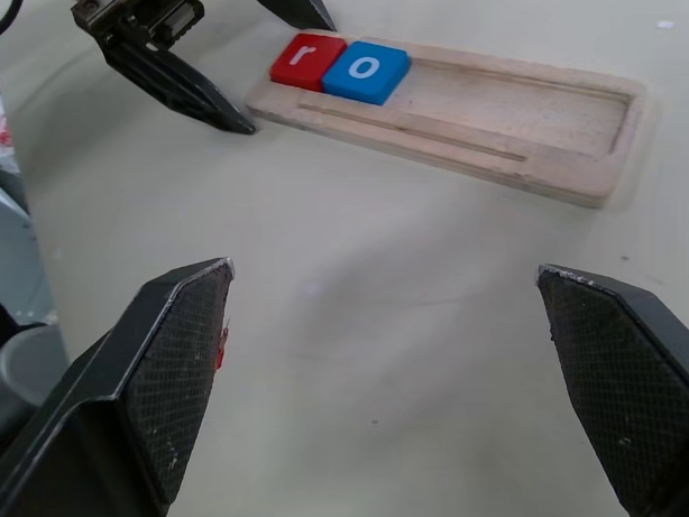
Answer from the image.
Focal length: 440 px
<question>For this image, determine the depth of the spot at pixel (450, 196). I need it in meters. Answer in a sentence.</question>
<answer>The depth of the spot at pixel (450, 196) is 0.161 m.</answer>
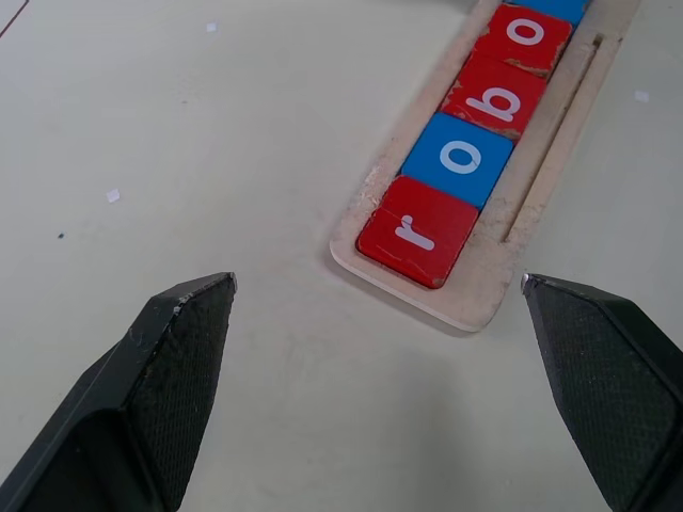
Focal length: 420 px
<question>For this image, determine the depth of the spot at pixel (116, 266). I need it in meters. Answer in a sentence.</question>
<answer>The depth of the spot at pixel (116, 266) is 0.152 m.</answer>
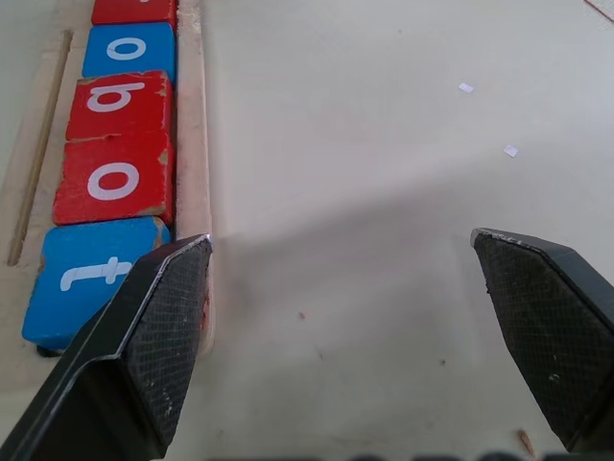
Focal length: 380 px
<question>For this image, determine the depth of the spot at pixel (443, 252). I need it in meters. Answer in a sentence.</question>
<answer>The depth of the spot at pixel (443, 252) is 0.111 m.</answer>
